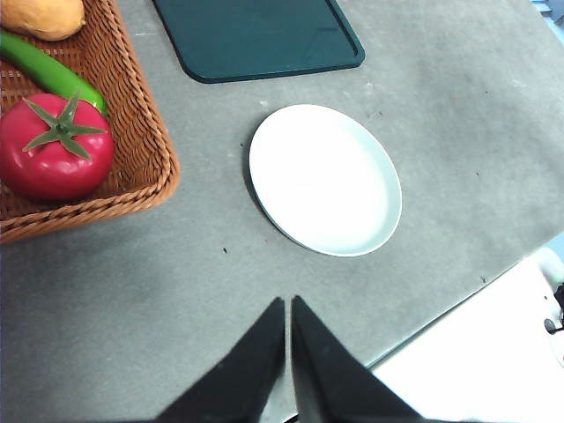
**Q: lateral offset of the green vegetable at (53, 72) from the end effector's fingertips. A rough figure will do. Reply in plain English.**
For the fingers to line up with the green vegetable at (53, 72), the hand should shift 20 centimetres left.

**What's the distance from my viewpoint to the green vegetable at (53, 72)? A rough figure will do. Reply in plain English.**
As far as I can tell, the green vegetable at (53, 72) is 33 centimetres from the camera.

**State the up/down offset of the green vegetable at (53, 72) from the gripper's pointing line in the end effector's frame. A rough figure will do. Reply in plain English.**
For the arm to point straight at the green vegetable at (53, 72), its up/down shift in the gripper's own frame is 6 centimetres up.

